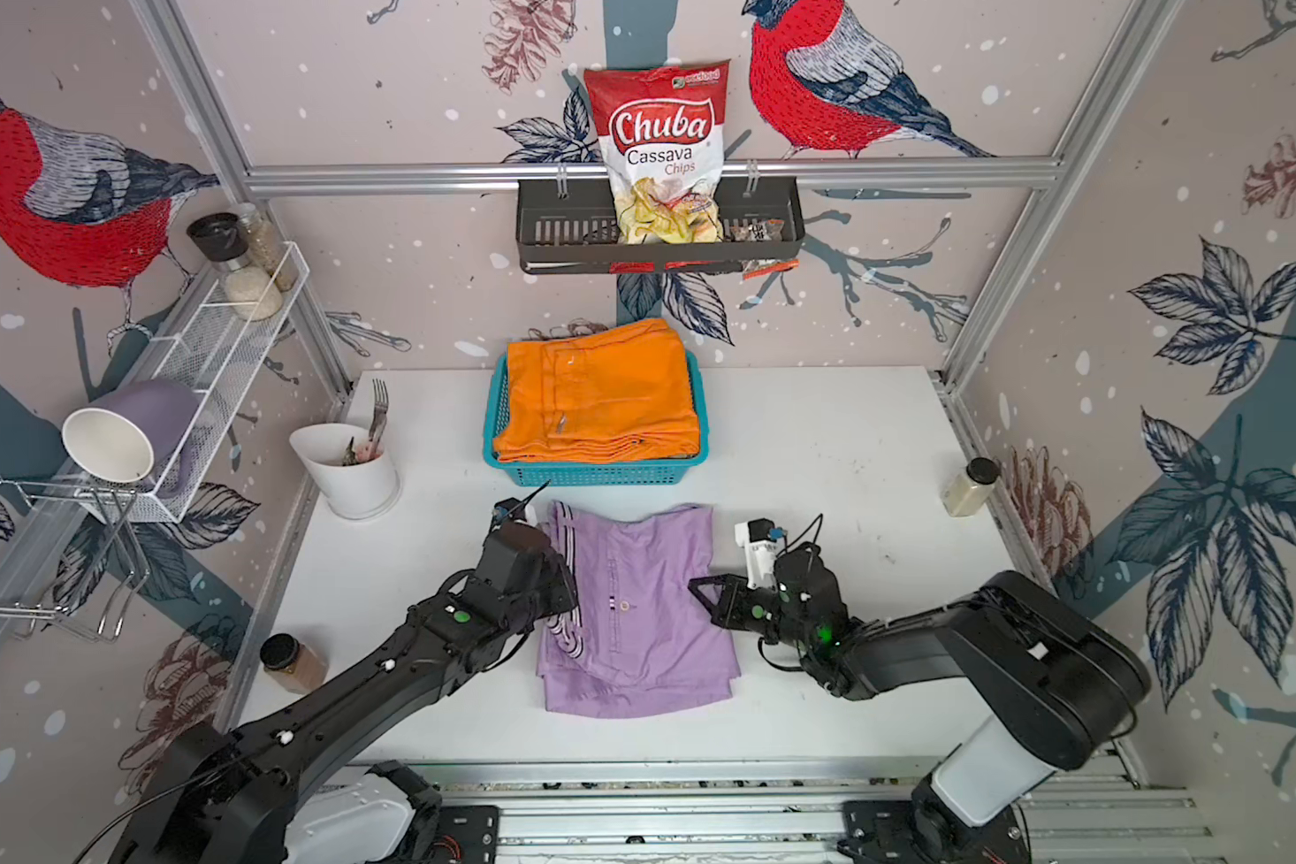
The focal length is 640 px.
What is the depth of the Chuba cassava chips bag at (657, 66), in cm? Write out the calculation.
Endpoints: (583, 72), (731, 59)
True span: about 18.5 cm
Span in the image = sqrt((731 - 583)^2 + (72 - 59)^2) = 149 px
Depth = focal length * true span / span in the image = 640 * 18.5 / 149 = 79.5 cm
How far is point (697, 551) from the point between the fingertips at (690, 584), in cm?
4.8
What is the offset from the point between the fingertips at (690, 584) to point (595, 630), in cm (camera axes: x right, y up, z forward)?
-13.4, -5.0, -4.9
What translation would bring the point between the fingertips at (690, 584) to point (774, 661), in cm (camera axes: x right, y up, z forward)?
9.1, -6.9, -11.1
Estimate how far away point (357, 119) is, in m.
0.904
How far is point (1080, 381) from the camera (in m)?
0.940
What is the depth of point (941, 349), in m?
1.244
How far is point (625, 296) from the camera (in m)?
1.161
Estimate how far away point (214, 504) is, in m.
0.914
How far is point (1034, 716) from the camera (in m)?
0.464
